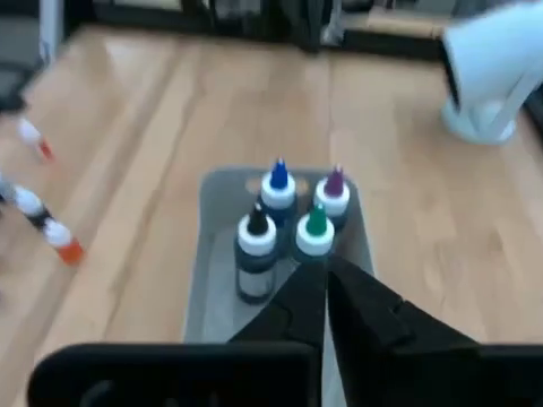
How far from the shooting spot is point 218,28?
24.56 inches

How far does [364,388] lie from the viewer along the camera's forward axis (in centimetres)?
7.0

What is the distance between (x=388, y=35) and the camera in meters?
0.641

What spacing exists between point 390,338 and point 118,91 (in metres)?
0.553

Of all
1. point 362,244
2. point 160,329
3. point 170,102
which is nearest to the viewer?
point 362,244

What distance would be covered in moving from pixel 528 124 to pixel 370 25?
0.321 m

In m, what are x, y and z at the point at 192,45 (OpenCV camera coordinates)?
(-0.129, -0.260, 0.615)

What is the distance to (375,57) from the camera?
0.622 meters

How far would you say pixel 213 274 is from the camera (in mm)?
347

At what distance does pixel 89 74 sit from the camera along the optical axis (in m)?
0.550

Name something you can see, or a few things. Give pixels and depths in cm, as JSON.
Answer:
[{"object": "tray", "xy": [352, 247], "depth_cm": 30.5}]

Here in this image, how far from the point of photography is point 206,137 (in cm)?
47.3

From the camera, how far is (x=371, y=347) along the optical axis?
6.5 centimetres

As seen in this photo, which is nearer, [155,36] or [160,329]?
[160,329]

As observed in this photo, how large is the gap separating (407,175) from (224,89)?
0.286 meters

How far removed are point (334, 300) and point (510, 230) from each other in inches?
15.65

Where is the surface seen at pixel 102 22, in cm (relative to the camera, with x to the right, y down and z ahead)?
(-28.5, -30.7, 63.5)

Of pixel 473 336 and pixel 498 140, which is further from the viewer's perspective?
pixel 498 140
